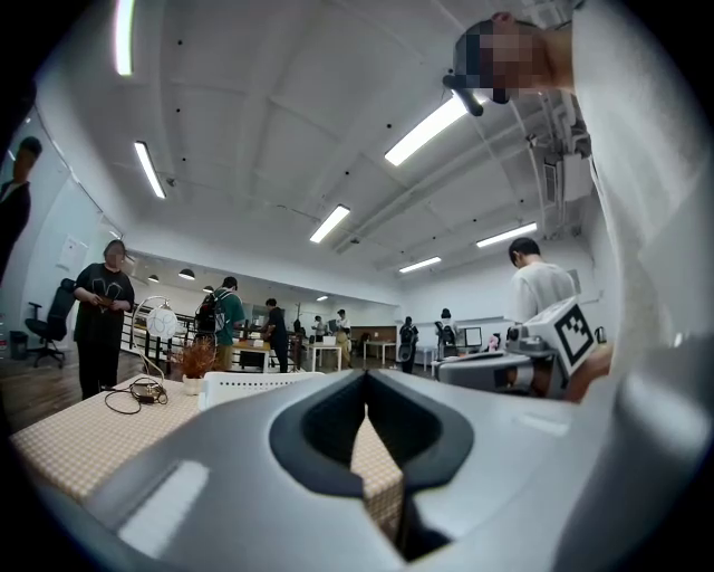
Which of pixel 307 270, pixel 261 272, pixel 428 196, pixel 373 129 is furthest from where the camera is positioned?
pixel 307 270

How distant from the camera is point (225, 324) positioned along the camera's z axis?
1637 mm

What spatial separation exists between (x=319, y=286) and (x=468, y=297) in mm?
4028

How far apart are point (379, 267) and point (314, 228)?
2.344 m

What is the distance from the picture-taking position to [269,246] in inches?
143.56

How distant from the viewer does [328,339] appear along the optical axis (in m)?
3.941

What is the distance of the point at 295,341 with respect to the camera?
136.49 inches

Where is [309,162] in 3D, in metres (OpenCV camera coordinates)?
(-0.811, -2.006, 2.325)

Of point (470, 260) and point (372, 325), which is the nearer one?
point (470, 260)

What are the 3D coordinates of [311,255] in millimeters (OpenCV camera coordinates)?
(-1232, -788, 4225)

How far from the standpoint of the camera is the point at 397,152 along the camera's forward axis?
1395 millimetres

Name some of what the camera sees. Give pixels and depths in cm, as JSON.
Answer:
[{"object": "basket", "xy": [252, 387], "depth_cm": 38.5}]

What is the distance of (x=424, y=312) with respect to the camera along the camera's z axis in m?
5.060

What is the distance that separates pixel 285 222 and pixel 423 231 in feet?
10.814

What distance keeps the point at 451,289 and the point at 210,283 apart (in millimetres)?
8204

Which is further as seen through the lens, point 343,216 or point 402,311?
point 402,311

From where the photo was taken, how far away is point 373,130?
1.770 m

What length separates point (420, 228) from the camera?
3.514m
